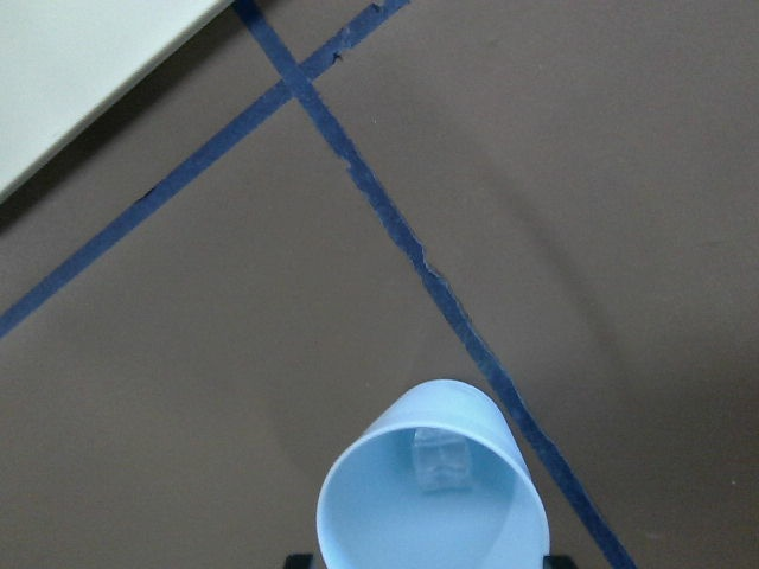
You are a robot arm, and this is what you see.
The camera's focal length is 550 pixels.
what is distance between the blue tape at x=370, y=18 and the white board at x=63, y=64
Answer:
0.156 meters
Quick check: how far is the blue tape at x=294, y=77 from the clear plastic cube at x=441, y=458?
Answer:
0.187 meters
